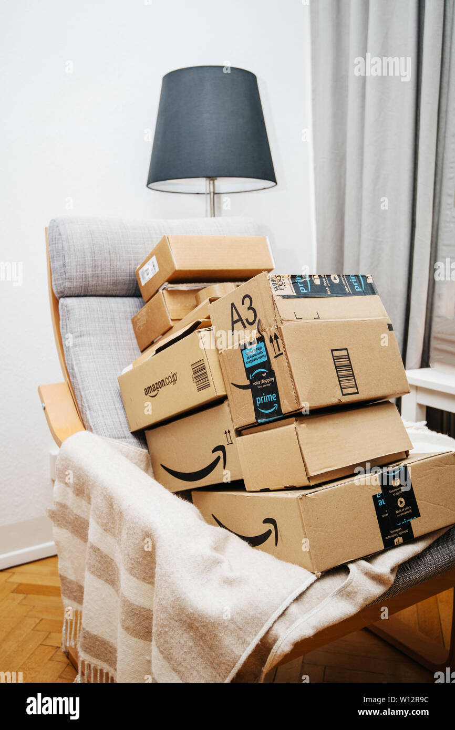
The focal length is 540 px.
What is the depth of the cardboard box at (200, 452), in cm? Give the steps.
Edge pixels: (149, 455), (236, 435)
Real size ≈ 15.6 cm
Apparent size = √((236 − 149)² + (455 − 435)²) = 89 px
Distance from the camera = focal length × real size ÷ apparent size = 540 × 15.6 ÷ 89 = 94.7 cm
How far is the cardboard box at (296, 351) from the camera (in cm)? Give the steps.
Edge pixels: (218, 358), (391, 322)
Real size ≈ 26.2 cm
Apparent size = √((391 − 218)² + (358 − 322)²) = 177 px
Distance from the camera = focal length × real size ÷ apparent size = 540 × 26.2 ÷ 177 = 79.9 cm
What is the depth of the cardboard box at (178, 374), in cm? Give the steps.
Edge pixels: (122, 400), (219, 360)
Real size ≈ 18.5 cm
Apparent size = √((219 − 122)² + (400 − 360)²) = 105 px
Distance from the camera = focal length × real size ÷ apparent size = 540 × 18.5 ÷ 105 = 95.1 cm
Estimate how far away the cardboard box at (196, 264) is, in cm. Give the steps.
Edge pixels: (135, 273), (269, 243)
Real size ≈ 28.3 cm
Apparent size = √((269 − 135)² + (273 − 243)²) = 137 px
Distance from the camera = focal length × real size ÷ apparent size = 540 × 28.3 ÷ 137 = 111.5 cm
